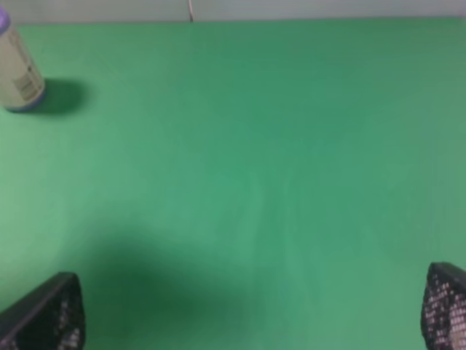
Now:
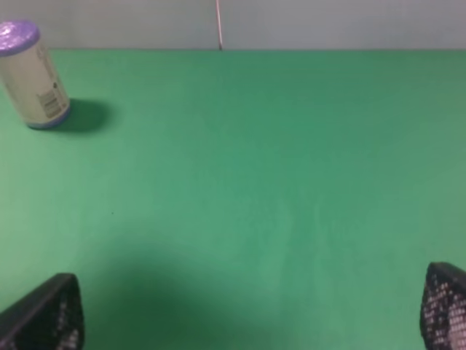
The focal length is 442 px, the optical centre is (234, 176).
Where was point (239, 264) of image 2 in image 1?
[217, 239]
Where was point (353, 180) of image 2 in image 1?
[319, 154]
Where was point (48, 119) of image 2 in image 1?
[25, 102]
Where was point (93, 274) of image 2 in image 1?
[83, 254]
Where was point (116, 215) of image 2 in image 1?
[100, 197]
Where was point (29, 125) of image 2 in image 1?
[7, 108]
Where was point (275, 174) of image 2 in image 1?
[247, 151]
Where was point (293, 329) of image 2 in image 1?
[265, 295]
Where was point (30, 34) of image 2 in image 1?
[2, 20]
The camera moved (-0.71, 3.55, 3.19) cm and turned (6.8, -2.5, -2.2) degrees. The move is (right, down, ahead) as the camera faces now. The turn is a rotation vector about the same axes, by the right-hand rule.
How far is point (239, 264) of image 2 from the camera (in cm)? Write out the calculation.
Same point in image 1: (217, 239)
Lens distortion: small
With the camera's turn undone = (217, 239) rotated by (-6.8, 2.5, 2.2) degrees = (233, 293)
Disparity in y = 293 − 264 = 29 px
Pixels from centre = 293 − 176 = 117 px
Depth = (focal length × move down − pixels from centre × move ahead) / disparity = (442 × 3.55 − 117 × 3.19) / 29 = (1569.1 − 373.23) / 29 = 1195.87 / 29 = 41.2 cm
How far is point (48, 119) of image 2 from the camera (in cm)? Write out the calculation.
Same point in image 1: (25, 102)
Lens distortion: small
With the camera's turn undone = (25, 102) rotated by (-6.8, 2.5, 2.2) degrees = (53, 149)
Disparity in y = 149 − 119 = 30 px
Pixels from centre = 149 − 176 = -27 px
Depth = (focal length × move down − pixels from centre × move ahead) / disparity = (442 × 3.55 − (-27) × 3.19) / 30 = (1569.1 − (-86.13)) / 30 = 1655.23 / 30 = 55.2 cm
